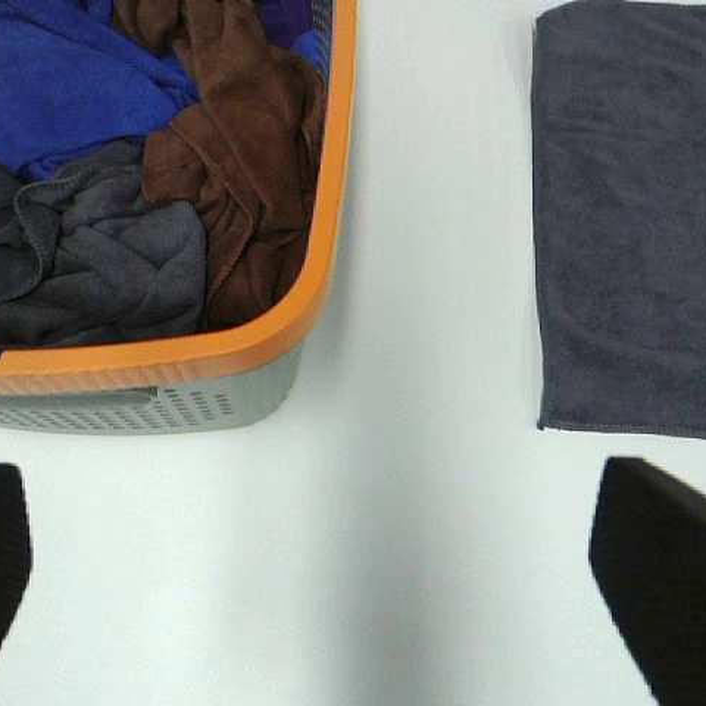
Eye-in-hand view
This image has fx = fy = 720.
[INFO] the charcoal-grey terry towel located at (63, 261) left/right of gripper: left
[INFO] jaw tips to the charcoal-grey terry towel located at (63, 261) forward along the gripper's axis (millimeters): 289
